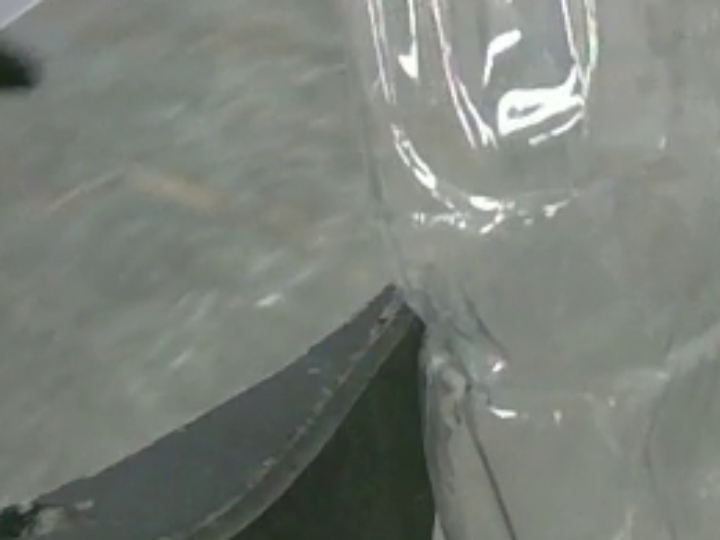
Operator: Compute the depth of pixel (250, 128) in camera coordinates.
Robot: roughly 63.2 cm
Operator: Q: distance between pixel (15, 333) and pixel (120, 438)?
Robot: roughly 10.6 cm
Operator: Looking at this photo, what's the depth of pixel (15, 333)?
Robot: roughly 61.6 cm
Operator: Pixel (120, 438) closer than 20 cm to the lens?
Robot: no
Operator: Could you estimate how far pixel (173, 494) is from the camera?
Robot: roughly 8.7 cm
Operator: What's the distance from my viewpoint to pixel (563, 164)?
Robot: roughly 10.4 cm
